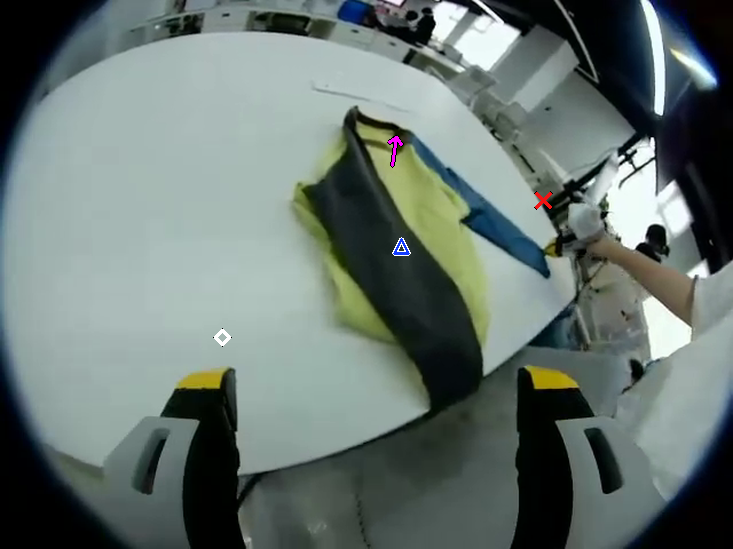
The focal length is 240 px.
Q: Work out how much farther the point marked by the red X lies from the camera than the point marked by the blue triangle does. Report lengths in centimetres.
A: 157.5 cm, approximately.
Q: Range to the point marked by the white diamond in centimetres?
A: I'd estimate 16.4 cm.
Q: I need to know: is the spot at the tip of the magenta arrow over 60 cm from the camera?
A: no
